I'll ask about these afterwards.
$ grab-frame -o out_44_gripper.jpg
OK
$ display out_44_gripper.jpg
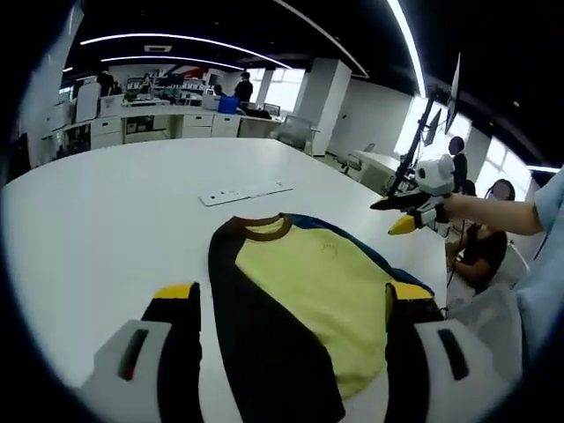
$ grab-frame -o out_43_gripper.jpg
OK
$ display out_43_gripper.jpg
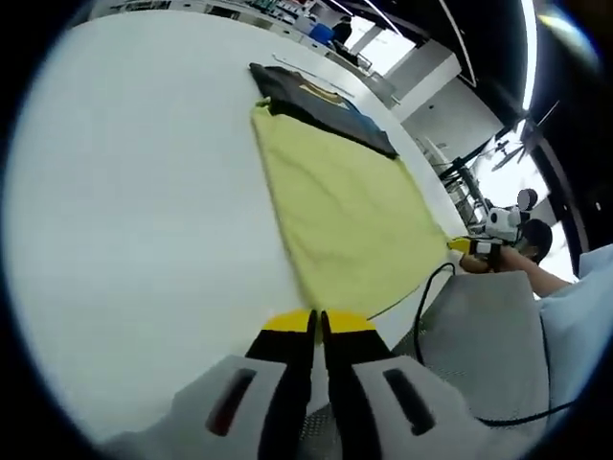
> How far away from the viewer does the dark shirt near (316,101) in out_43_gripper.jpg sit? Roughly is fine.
30 cm
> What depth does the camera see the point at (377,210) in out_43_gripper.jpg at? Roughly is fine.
24 cm
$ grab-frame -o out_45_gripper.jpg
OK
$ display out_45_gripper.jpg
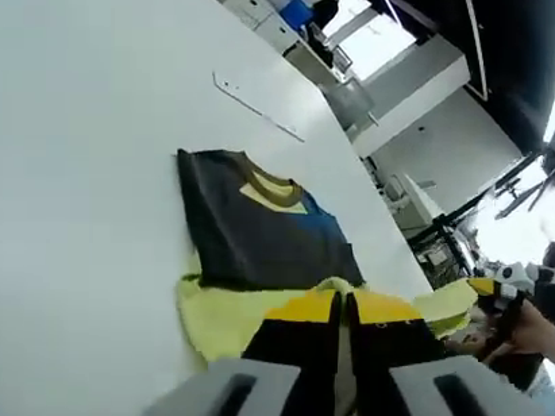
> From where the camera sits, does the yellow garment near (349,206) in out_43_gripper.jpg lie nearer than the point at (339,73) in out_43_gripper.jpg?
yes
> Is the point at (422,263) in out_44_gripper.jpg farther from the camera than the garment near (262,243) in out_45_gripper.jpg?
yes
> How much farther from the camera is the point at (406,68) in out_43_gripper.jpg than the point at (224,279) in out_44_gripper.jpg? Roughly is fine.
279 cm
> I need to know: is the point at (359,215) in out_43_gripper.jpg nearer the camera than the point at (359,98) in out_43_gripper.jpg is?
yes
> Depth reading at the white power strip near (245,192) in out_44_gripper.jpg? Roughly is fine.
48 cm
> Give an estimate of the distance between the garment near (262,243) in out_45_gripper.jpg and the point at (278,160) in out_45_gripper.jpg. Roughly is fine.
23 cm
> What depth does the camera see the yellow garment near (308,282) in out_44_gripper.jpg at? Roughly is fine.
28 cm
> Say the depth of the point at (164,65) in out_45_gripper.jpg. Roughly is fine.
38 cm
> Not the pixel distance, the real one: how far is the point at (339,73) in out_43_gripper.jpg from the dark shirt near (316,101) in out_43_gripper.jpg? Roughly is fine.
61 cm
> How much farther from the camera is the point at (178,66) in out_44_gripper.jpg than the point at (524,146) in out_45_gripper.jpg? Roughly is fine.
57 cm
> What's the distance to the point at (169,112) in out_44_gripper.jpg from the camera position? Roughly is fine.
165 cm
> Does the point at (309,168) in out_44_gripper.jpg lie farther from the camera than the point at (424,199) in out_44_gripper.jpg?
yes
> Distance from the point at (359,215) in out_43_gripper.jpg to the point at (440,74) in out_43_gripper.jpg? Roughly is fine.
479 cm
